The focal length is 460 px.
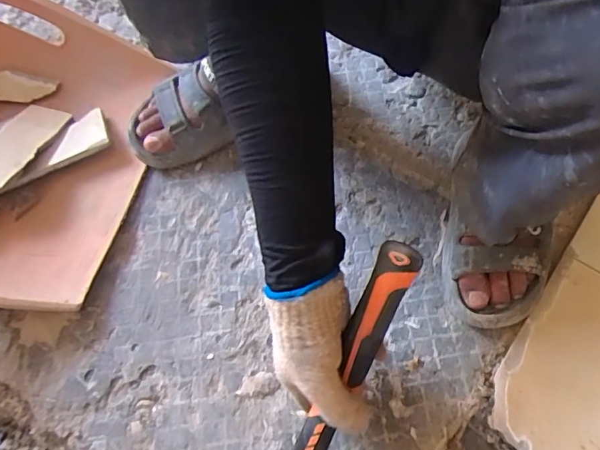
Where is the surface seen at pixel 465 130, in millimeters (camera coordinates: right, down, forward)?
(227, -129, 608)

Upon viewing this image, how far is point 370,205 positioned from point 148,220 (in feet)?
0.910

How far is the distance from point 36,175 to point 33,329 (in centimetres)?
19.8

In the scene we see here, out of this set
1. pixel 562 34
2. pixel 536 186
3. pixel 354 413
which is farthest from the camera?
pixel 354 413

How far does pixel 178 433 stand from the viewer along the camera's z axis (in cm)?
47.0

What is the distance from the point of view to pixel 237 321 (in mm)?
522

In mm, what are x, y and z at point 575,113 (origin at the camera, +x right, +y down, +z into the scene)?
(121, -49, 191)

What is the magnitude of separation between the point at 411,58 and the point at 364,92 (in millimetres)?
210

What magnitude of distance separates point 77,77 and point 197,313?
0.409 meters

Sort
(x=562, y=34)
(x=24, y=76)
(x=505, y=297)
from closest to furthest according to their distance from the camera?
(x=562, y=34)
(x=505, y=297)
(x=24, y=76)

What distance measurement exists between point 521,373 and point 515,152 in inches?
9.70

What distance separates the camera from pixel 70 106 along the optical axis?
69.1 centimetres

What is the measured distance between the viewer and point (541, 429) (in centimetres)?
41.5

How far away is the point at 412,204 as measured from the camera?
565 mm

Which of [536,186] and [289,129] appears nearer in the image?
[536,186]

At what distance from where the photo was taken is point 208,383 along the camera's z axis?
49.2cm

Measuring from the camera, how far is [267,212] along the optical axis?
38.5 cm

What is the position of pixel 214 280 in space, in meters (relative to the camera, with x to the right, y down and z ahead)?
(-0.097, 0.065, 0.550)

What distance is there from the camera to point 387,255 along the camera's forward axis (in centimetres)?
38.5

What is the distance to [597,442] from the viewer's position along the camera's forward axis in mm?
404

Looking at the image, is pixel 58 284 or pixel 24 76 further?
pixel 24 76

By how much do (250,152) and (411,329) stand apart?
10.31 inches

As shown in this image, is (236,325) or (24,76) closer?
(236,325)
